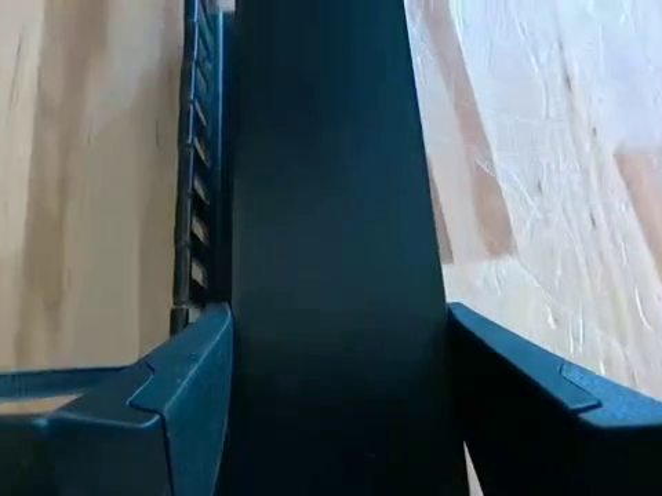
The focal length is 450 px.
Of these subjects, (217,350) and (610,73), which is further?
(610,73)

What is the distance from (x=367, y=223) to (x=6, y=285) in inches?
5.39

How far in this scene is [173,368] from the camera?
6.9cm

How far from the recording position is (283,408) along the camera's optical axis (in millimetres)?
88

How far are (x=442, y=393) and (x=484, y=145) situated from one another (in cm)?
11.2

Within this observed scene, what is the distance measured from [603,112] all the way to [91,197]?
0.651 feet

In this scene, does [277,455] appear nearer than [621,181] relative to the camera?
Yes

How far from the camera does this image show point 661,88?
7.14 inches

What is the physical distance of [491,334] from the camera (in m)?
0.089

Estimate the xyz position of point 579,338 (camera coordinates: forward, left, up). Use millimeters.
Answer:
(152, -81, -30)

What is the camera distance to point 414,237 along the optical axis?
0.340 feet

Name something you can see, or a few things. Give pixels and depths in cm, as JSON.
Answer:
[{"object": "flat black cover strip", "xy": [319, 207], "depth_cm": 10.5}]

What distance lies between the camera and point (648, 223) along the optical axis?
0.539ft

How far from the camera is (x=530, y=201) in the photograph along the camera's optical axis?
166 mm

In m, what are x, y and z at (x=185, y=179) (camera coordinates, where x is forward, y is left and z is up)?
(0.161, 0.054, 0.025)

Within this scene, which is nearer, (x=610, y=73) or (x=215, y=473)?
(x=215, y=473)

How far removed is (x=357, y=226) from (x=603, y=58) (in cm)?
14.9

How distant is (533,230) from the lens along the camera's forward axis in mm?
163
